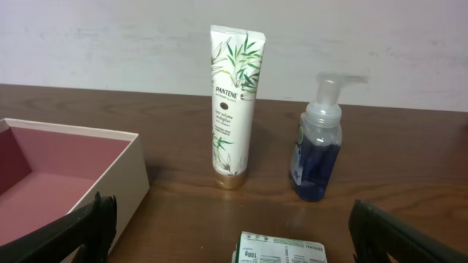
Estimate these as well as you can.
Nudging the bottle near 317,145 sideways with fingers on its right side in the camera's view: away from the gripper or toward the gripper?
toward the gripper
Going to the white cap near 324,109 and then back again, does the gripper move leftward first, in the camera's view?
no
Scanning the photo from top to bottom, which of the green packet near 262,248 or the white cap near 324,109 would you reach first?
the white cap
Gripper's trailing side when heading for the white cap near 324,109, camera view: left or right?
left
